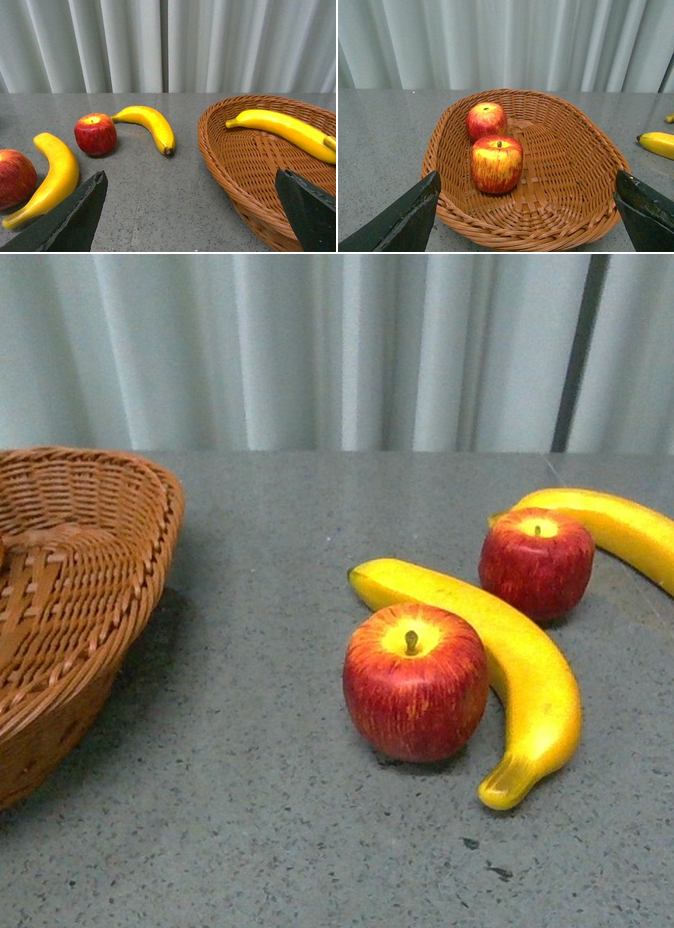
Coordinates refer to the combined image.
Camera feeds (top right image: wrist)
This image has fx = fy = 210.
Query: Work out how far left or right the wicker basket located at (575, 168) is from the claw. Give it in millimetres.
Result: Right by 95 millimetres
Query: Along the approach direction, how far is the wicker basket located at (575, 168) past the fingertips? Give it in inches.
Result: 6.5 inches
